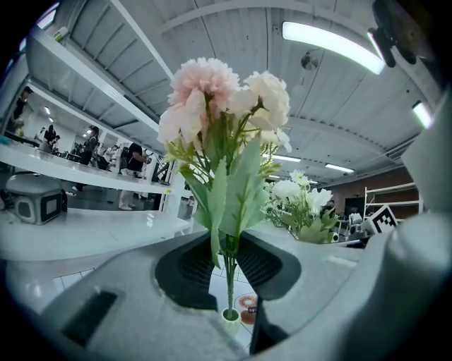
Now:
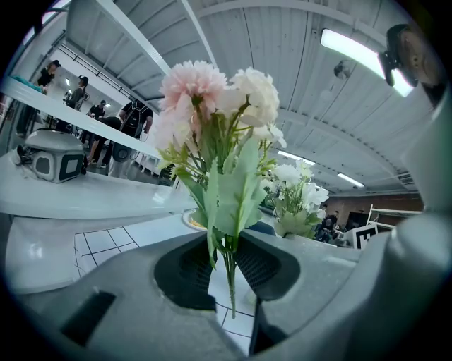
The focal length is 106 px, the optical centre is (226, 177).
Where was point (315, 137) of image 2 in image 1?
[295, 134]
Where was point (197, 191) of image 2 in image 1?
moved
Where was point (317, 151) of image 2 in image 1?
[300, 148]
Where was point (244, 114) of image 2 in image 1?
moved
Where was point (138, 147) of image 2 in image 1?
[102, 183]
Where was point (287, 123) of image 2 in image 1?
hidden
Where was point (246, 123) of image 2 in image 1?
moved
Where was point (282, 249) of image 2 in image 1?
on the gripper
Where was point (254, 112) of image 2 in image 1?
moved
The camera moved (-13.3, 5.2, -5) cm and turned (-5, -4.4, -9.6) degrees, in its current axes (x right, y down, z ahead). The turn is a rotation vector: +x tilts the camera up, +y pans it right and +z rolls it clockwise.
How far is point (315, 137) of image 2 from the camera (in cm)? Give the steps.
Match in image 1: (295, 134)
Lens distortion: too large to triangulate
Estimated depth ≈ 217.7 cm
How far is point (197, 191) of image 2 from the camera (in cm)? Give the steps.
Match in image 1: it moved, so can't triangulate
Estimated depth ≈ 9.5 cm
